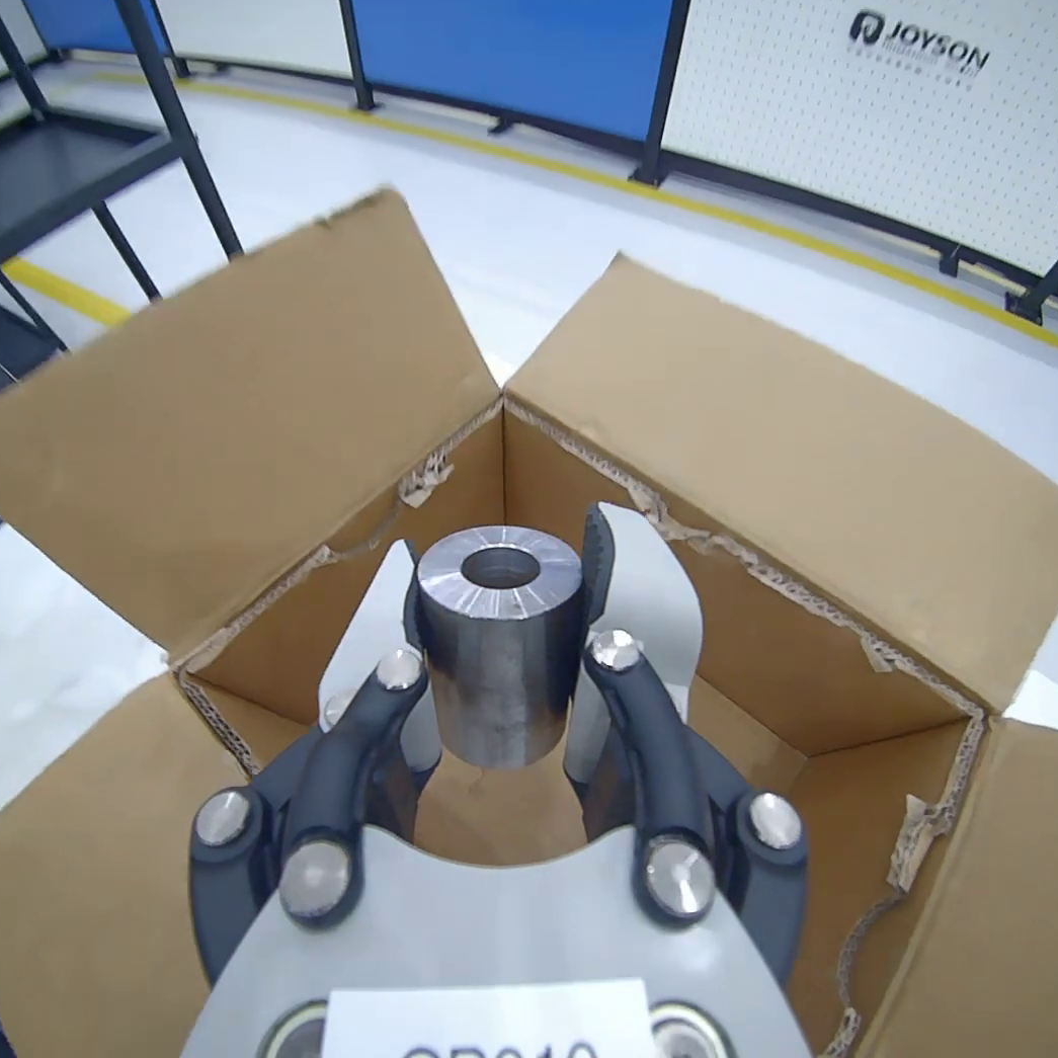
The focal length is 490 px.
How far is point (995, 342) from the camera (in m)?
1.512
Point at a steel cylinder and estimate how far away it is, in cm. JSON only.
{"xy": [501, 625], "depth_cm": 9.6}
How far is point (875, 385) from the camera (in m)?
0.265
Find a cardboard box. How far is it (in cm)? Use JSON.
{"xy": [880, 566], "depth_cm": 23.6}
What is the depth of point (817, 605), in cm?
24.1
